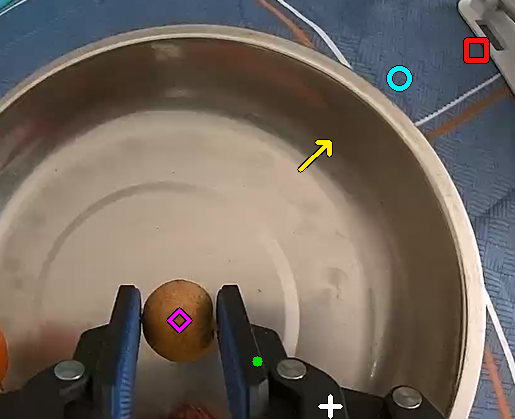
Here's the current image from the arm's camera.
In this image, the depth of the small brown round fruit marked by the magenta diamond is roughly 10.9 cm.
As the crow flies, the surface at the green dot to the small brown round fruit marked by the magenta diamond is 3.5 cm.
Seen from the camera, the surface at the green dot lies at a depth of 8.3 cm.
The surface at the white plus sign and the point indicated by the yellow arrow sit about 10.2 cm from each other.
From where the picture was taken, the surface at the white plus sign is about 6.8 cm away.
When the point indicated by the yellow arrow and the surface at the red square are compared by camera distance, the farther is the surface at the red square.
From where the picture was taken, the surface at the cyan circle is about 16.6 cm away.
